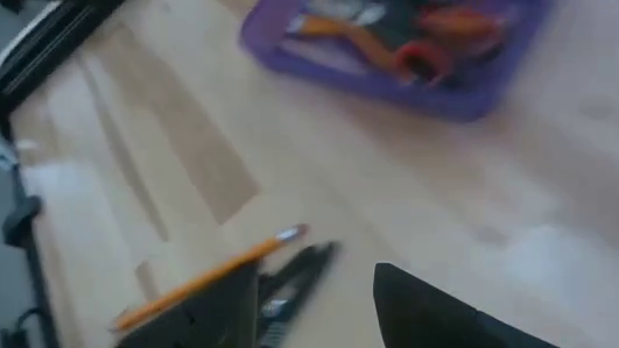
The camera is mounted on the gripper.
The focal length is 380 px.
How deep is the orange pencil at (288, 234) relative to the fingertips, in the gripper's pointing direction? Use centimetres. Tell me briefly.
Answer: About 16.1 centimetres, forward only.
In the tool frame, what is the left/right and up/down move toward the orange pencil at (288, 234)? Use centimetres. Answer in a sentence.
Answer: It's 0.5 centimetres left and 5.9 centimetres down in the gripper's frame.
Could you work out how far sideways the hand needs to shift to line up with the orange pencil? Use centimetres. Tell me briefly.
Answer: Around 0.5 centimetres left.
